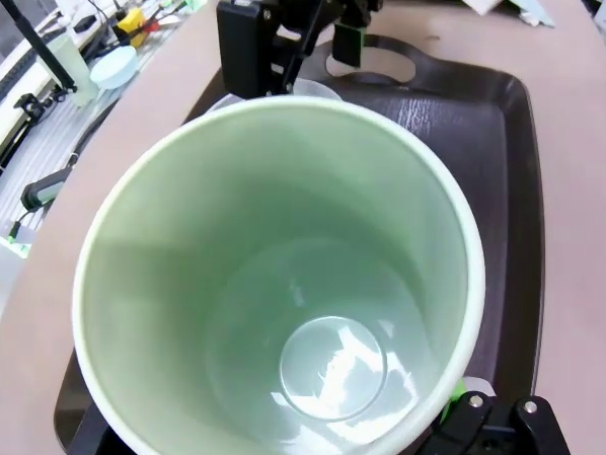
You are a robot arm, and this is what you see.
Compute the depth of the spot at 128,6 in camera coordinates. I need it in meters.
0.883 meters.

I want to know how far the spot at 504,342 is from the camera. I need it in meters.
0.191 meters from the camera.

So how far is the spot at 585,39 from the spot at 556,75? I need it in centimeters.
Close to 12.9 centimeters.

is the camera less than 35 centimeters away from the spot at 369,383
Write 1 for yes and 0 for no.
1

